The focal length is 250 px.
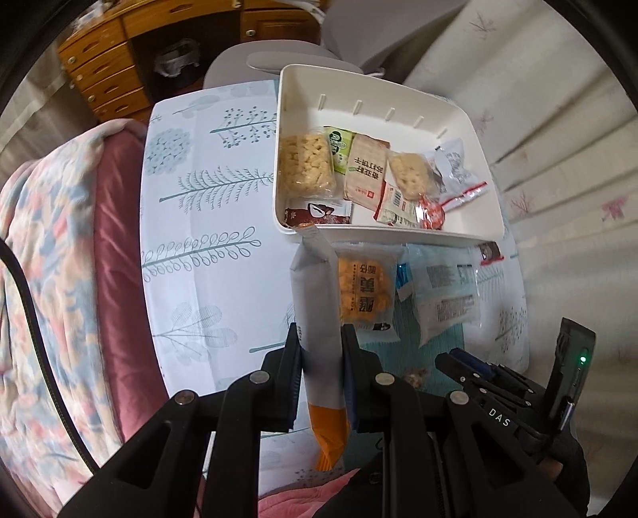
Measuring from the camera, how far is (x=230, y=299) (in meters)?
0.277

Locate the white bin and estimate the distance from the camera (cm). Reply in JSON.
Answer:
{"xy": [383, 233], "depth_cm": 24.8}

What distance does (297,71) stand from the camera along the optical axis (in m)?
0.257

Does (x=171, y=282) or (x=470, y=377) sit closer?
(x=470, y=377)

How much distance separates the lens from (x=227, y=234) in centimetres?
28.7

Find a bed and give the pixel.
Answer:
(48, 259)

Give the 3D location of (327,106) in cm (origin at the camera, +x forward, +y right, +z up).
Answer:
(33.2, 1.7, 26.3)

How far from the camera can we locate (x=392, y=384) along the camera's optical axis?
7.2cm

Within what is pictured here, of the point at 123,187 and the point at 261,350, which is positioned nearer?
the point at 261,350

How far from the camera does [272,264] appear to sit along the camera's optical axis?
0.962 ft

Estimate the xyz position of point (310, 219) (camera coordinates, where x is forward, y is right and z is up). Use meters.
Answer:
(0.290, -0.008, 0.061)

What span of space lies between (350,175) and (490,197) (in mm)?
218

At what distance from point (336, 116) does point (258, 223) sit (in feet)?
0.731

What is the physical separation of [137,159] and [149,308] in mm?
474

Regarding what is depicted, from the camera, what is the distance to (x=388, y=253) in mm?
288

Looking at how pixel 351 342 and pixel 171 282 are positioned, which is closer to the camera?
pixel 351 342

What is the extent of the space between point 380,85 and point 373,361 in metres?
0.373

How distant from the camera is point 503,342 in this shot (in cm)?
35.6

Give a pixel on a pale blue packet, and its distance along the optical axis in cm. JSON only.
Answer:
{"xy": [443, 295], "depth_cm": 28.3}

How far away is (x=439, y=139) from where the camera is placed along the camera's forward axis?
1.245 ft

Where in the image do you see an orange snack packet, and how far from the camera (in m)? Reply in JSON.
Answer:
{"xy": [365, 291], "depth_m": 0.265}

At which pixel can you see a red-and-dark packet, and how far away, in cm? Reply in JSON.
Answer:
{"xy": [491, 251], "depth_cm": 34.6}

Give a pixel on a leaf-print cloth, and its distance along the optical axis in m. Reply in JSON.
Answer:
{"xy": [207, 239], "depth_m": 0.281}
